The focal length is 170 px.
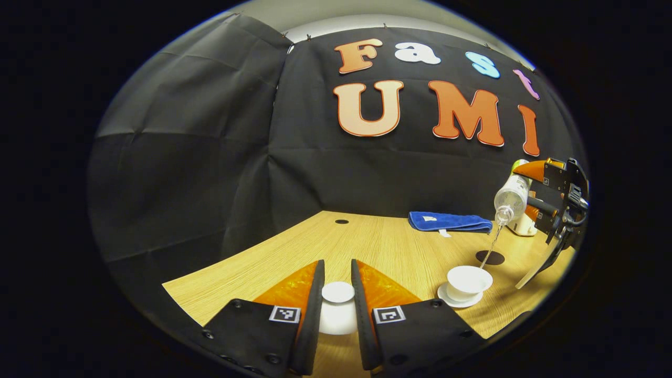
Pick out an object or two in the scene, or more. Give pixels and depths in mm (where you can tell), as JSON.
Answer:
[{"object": "cloth", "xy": [449, 221], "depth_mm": 554}, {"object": "coaster", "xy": [492, 259]}, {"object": "water bottle", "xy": [510, 196]}, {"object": "table", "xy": [378, 247], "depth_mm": 445}, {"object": "teacup lid", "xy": [337, 310]}]

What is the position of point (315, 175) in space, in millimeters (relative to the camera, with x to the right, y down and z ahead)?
(-98, -94, 816)

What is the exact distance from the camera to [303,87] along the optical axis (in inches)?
28.33

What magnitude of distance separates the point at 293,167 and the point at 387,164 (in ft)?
1.420

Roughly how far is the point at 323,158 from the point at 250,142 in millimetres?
351

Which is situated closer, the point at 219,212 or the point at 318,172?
the point at 219,212

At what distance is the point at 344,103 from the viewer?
0.701 m

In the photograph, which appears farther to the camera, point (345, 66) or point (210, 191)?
point (345, 66)

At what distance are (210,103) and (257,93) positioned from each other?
27.6cm

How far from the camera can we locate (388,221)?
689mm

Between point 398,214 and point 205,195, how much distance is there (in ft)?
2.556

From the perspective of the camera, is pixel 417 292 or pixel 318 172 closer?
pixel 417 292

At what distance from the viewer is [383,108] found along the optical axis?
0.641 meters

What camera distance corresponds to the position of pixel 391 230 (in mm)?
583

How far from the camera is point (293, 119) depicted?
756 mm

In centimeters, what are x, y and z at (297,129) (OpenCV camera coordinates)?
(-19.1, -34.9, 76.8)

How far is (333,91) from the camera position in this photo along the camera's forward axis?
0.705 m

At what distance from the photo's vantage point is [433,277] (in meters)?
0.269
